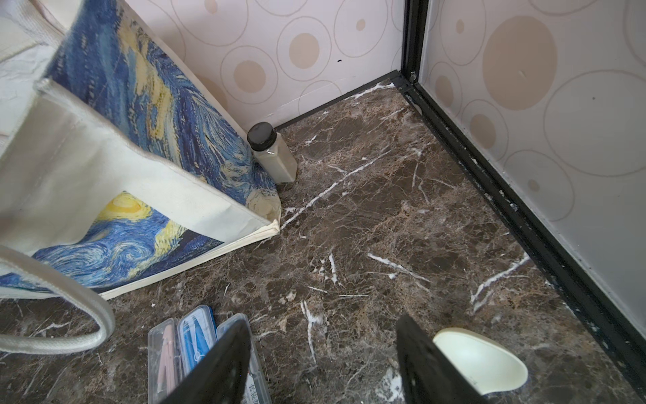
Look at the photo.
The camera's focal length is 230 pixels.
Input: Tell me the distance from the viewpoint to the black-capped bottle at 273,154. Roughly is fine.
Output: roughly 340 mm
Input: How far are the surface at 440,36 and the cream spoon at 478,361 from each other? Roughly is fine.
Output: roughly 452 mm
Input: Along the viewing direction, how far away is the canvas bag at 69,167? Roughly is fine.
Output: roughly 151 mm
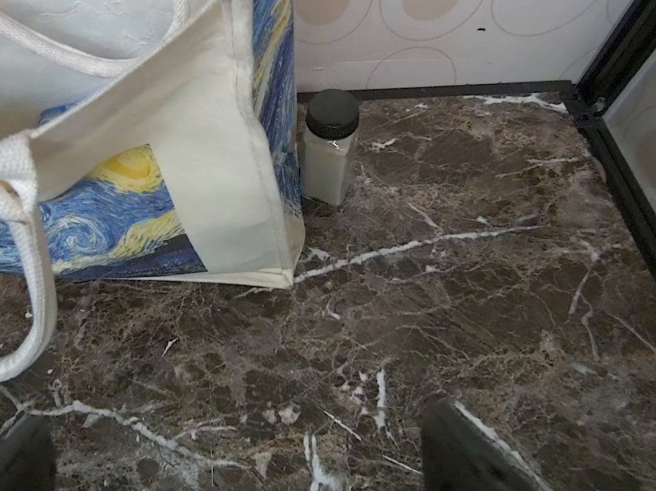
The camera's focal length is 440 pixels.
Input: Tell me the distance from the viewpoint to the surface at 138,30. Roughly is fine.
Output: roughly 312 mm
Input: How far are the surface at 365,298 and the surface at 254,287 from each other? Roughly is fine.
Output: roughly 96 mm
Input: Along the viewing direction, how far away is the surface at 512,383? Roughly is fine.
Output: roughly 378 mm
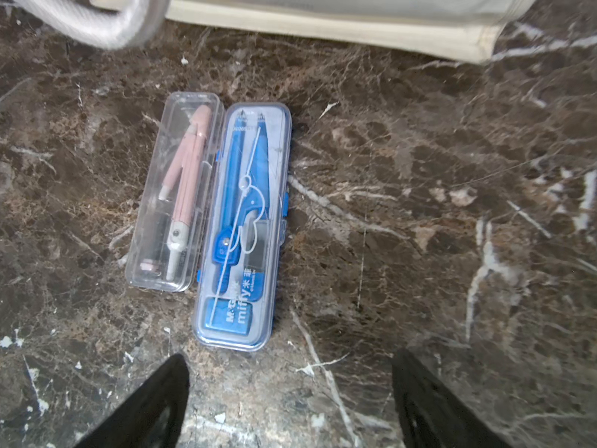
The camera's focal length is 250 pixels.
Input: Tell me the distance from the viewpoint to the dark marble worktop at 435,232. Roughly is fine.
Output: roughly 167 mm
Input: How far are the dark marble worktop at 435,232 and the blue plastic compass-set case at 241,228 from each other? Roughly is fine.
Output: roughly 126 mm
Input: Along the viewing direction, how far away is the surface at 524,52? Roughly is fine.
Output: roughly 186 mm
